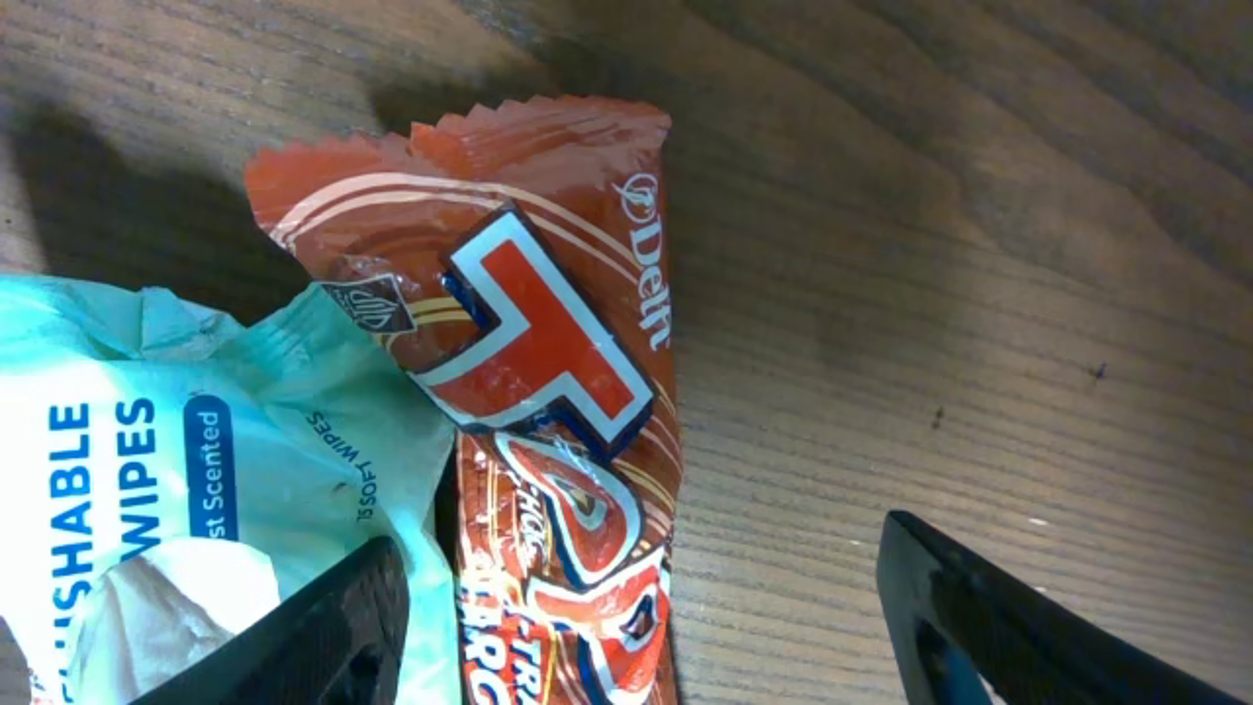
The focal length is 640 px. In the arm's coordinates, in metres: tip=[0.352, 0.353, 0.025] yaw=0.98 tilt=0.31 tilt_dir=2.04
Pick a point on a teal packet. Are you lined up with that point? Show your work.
Teal packet: pixel (202, 427)
Spot straight below the gripper: (619, 582)
Gap right in the picture ≈ -0.054 m
Gap up in the picture ≈ 0.026 m
Picture right, in the arm's axes = (cos(yaw), sin(yaw)) = (cos(0.98), sin(0.98)) = (0.557, 0.830)
Picture up, in the arm's axes = (-sin(yaw), cos(yaw)) = (-0.830, 0.557)
Move = gap right · picture right + gap up · picture up = -0.054 · (0.557, 0.830) + 0.026 · (-0.830, 0.557) = (-0.052, -0.030) m
New position = tip + move = (0.352, 0.353) + (-0.052, -0.030) = (0.300, 0.323) m
Length of the move = √((-0.052)² + (-0.030)²) = 0.060 m
Lined up (within 0.02 m)? 0.060 ≥ 0.02, so no
